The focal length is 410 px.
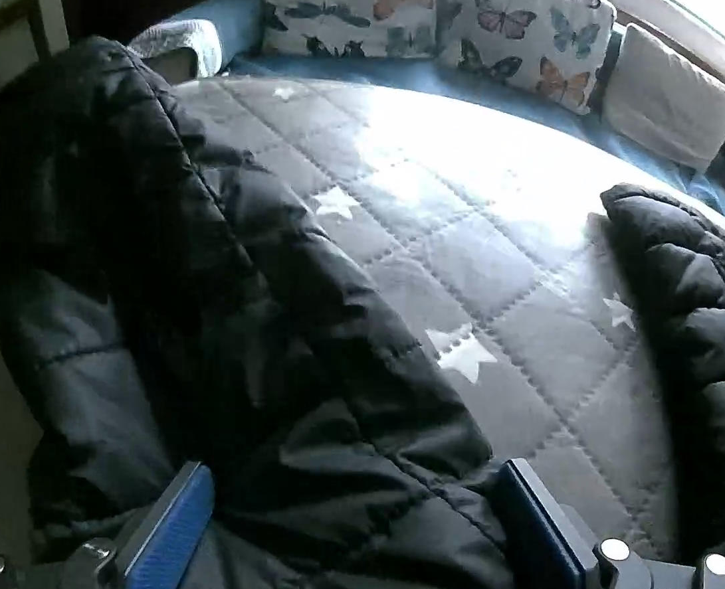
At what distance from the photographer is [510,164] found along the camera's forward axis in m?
0.311

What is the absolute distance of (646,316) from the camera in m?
0.217

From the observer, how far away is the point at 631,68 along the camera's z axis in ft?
4.351

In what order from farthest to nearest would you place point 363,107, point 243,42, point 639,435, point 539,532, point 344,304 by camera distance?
point 243,42, point 363,107, point 639,435, point 344,304, point 539,532

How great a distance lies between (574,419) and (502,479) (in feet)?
0.337

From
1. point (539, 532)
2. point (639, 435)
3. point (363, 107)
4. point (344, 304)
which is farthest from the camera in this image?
point (363, 107)

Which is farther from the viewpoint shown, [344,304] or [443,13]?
[443,13]

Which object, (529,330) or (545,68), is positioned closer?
(529,330)

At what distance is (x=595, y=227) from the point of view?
27.5 cm

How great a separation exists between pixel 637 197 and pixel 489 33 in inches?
60.40

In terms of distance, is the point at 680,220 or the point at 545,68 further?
the point at 545,68

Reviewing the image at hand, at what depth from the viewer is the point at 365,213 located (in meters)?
0.249

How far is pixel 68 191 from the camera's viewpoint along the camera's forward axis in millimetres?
138

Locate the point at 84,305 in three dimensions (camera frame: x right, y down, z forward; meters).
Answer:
(-0.102, 0.001, 0.126)

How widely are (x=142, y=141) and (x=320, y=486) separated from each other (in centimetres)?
14.5

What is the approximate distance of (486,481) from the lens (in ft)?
0.338

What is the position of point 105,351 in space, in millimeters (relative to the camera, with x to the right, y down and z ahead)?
(-89, 17, 121)

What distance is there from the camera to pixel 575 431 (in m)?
0.173

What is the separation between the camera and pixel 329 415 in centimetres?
11.2

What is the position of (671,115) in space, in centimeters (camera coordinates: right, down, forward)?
(142.9, -90.0, 138.8)

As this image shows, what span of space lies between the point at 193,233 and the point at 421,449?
0.102 m

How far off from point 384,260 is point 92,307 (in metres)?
0.149

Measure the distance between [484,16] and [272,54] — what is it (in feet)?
2.832
